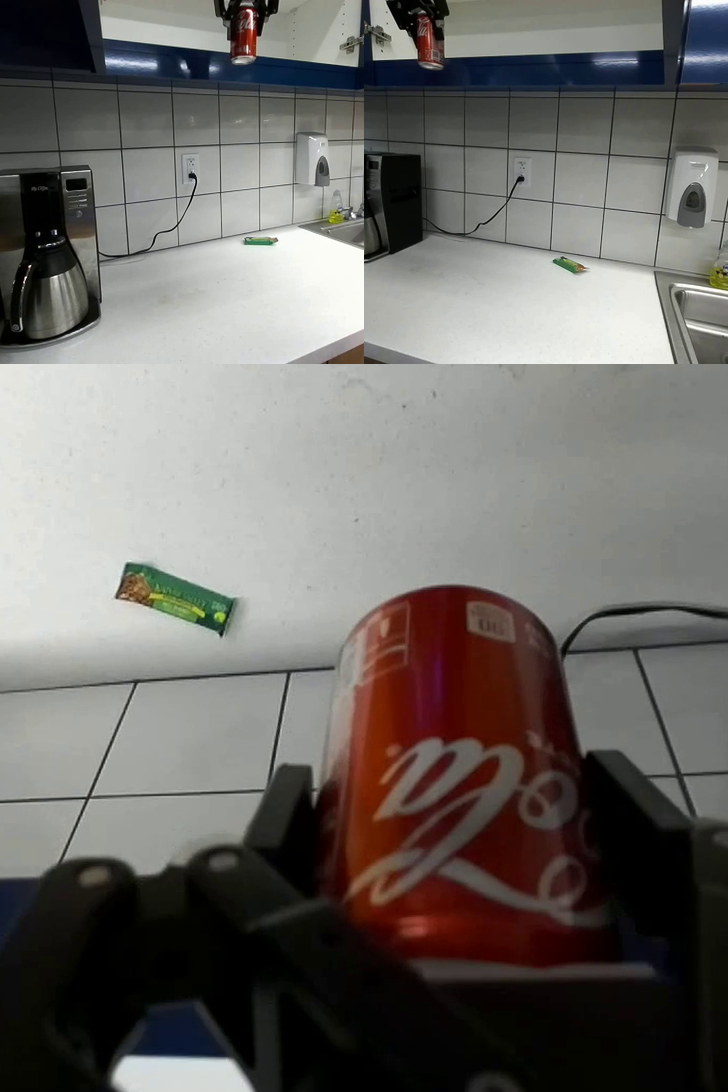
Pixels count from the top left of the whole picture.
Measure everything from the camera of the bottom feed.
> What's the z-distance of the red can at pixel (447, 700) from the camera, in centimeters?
approx. 15.3 cm
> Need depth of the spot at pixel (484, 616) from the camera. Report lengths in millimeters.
approx. 173 mm
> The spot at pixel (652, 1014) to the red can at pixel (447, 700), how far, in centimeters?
approx. 7.4 cm
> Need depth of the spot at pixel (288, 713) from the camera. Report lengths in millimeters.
approx. 902 mm
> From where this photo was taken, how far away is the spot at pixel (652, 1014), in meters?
approx. 0.092 m
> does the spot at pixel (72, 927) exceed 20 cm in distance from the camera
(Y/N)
N
